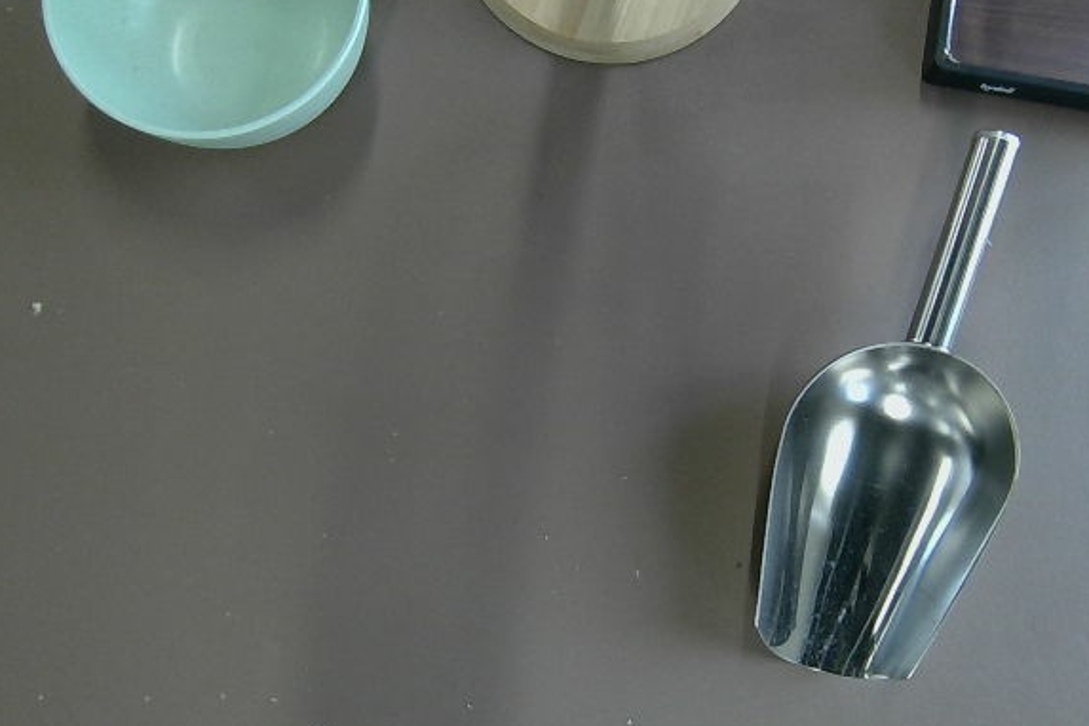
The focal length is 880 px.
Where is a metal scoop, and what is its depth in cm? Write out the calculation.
Location: (897, 449)
Endpoints: (828, 367), (1017, 446)
Size in pixels = sqrt((1017 - 828)**2 + (446 - 367)**2) = 205 px
Actual size ~ 8.3 cm
Depth = focal length * actual size / size in pixels = 880 * 8.3 / 205 = 35.6 cm
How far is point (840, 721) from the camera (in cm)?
38.5
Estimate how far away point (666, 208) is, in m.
0.413
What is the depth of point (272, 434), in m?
0.396
